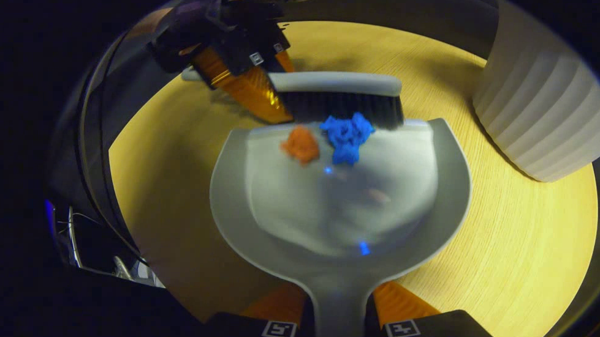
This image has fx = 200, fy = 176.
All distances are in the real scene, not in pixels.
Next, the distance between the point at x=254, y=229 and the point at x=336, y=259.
~2.9in.
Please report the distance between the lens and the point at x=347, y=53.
~11.7in.
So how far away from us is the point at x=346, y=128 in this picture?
~6.7in.
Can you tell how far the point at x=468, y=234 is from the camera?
~4.6in.
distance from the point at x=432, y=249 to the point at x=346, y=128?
~5.3in.
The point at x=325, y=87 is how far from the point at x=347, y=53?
~8.8in.
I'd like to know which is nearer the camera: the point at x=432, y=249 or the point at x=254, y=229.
The point at x=432, y=249.
